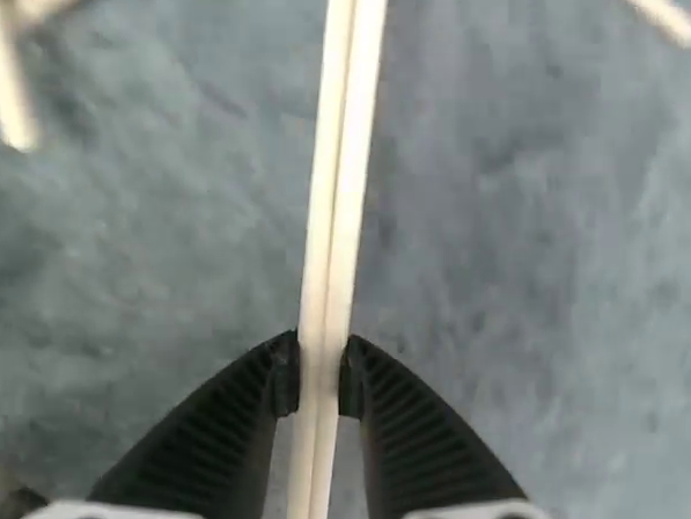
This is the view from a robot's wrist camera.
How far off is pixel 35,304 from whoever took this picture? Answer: The depth is 5.0 inches.
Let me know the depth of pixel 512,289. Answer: 6.4 inches or so.
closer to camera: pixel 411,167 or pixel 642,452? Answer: Pixel 411,167 sits closer.
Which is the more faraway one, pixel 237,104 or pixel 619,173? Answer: The farther one is pixel 619,173.
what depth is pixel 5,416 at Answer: Estimated at 5.2 inches.
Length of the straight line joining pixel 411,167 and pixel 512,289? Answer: They're about 2.1 inches apart.
